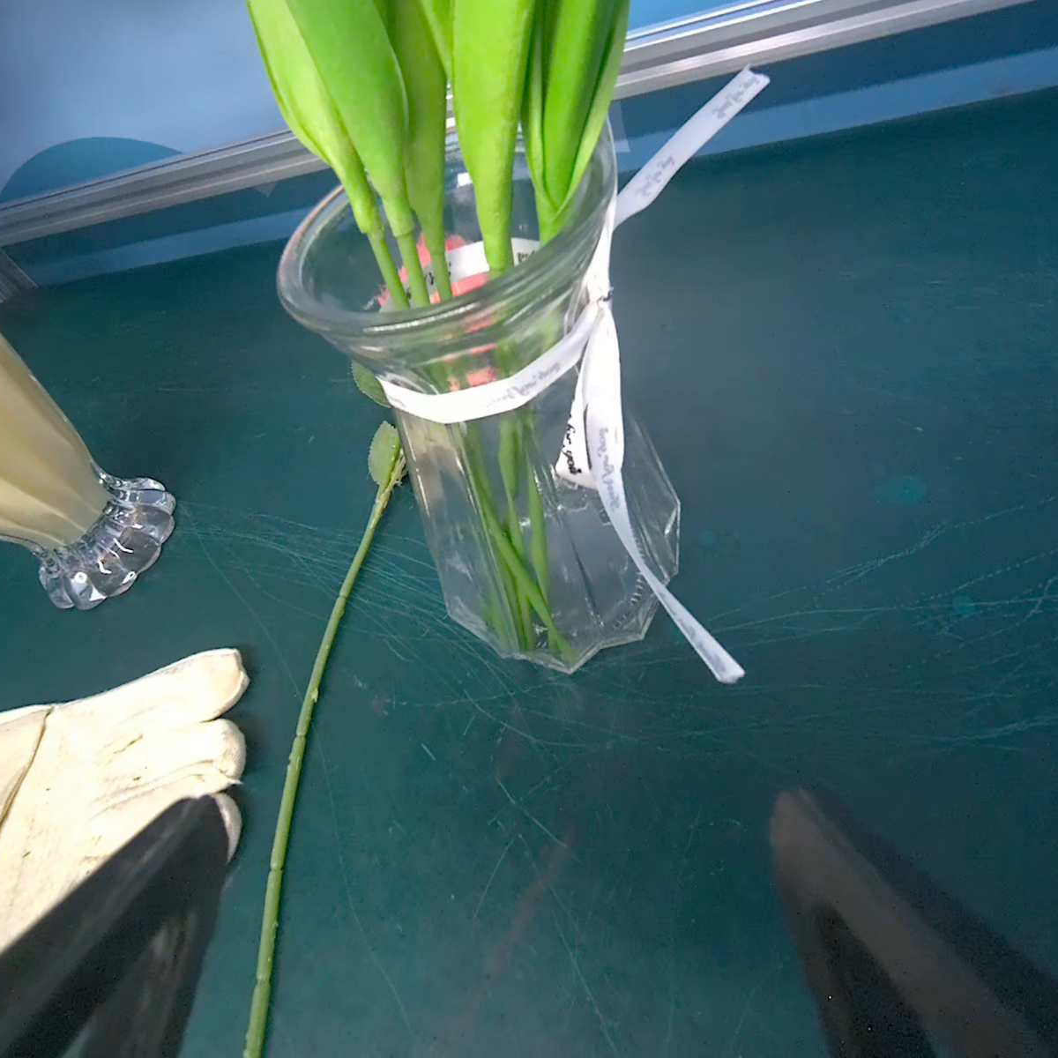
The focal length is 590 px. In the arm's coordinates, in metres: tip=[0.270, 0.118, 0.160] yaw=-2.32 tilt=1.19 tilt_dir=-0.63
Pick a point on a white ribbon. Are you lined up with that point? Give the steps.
White ribbon: pixel (589, 465)
Where the gripper would land if lowered vertically: (612, 954)
Gap right in the image ≈ 0.021 m (measured in the arm's xy plane; from this camera angle, the point appears left of the landing spot)
Gap up in the image ≈ 0.102 m
Image right, in the arm's axes = (cos(yaw), sin(yaw)) = (cos(-2.32), sin(-2.32)) = (-0.681, -0.732)
Image up, in the arm's axes = (-sin(yaw), cos(yaw)) = (0.732, -0.681)
Move = gap right * image right + gap up * image up = 0.021 * (-0.681, -0.732) + 0.102 * (0.732, -0.681) = (0.060, -0.085) m
New position = tip + move = (0.270, 0.118) + (0.060, -0.085) = (0.330, 0.033) m
Distance to move = sqrt(0.060^2 + (-0.085)^2) = 0.104 m
Lined up (within 0.02 m)? 0.104 >= 0.02, so no
